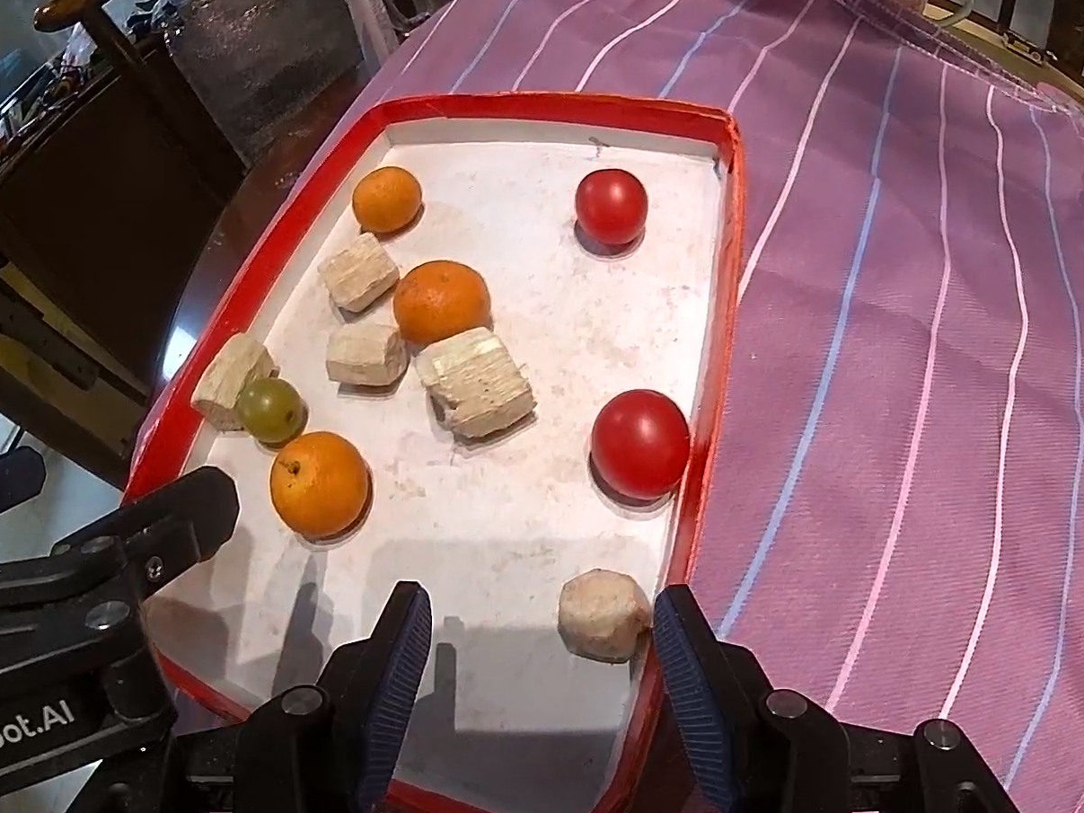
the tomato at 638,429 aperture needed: 29 mm.
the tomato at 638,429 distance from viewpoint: 156 mm.
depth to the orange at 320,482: 165 mm.
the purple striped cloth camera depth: 154 mm.
